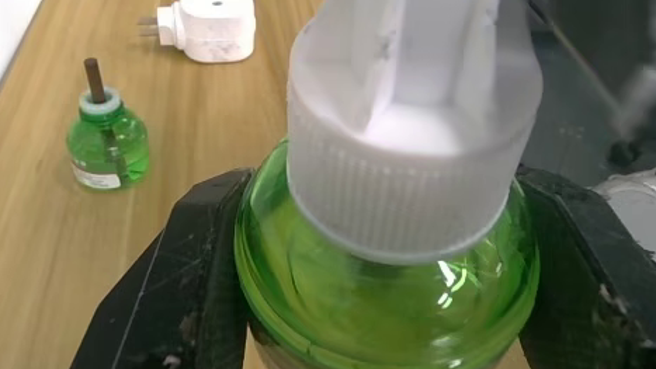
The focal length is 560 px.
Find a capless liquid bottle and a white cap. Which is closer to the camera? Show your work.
Capless liquid bottle: pixel (104, 139), depth ~ 28.0 cm
White cap: pixel (416, 39), depth ~ 5.3 cm
Comparison: 5.3 < 28.0
Answer: white cap
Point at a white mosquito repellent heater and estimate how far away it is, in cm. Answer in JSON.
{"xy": [207, 23], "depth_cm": 37.9}
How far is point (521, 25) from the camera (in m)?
0.055
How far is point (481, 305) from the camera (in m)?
0.067
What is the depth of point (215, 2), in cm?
38.7
